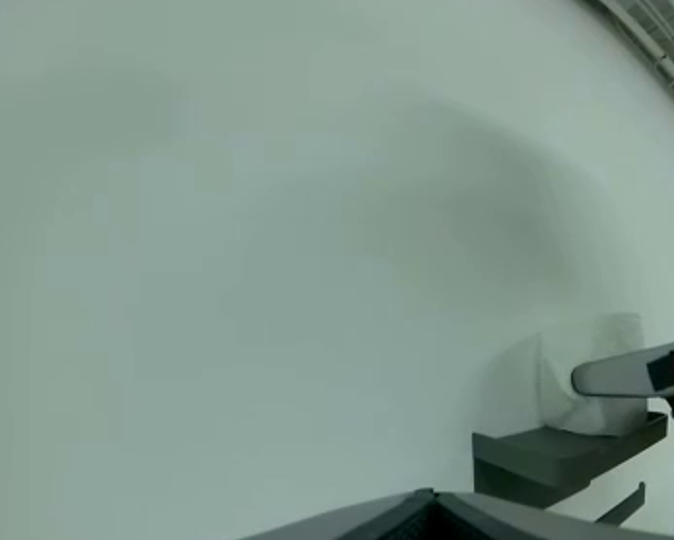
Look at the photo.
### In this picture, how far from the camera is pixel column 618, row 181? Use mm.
347 millimeters

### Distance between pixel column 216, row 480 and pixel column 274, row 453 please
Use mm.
44 millimeters

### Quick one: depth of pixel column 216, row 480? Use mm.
163 millimeters

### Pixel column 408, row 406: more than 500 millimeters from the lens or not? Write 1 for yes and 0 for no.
0

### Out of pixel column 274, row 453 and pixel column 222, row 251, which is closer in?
pixel column 274, row 453

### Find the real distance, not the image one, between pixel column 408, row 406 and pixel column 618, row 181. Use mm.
499 millimeters

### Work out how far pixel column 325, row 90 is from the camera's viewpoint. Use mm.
270 millimeters

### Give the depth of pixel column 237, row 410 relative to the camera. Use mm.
180 millimeters

